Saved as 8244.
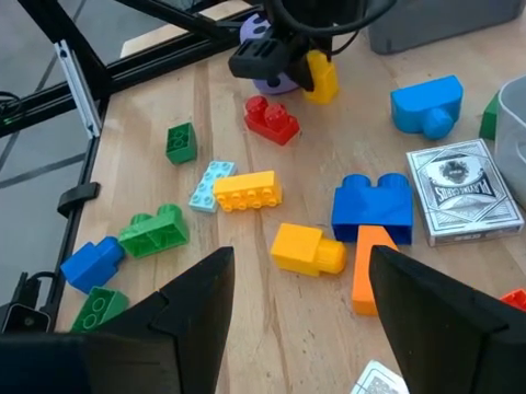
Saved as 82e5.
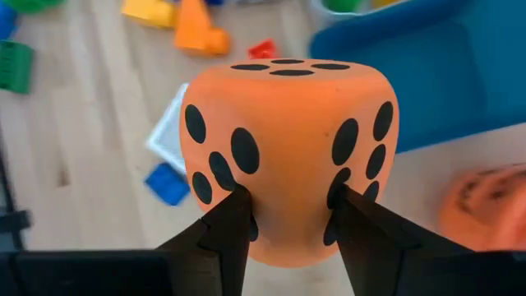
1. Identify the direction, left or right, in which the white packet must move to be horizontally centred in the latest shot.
Right.
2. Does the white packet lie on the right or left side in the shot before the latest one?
Right.
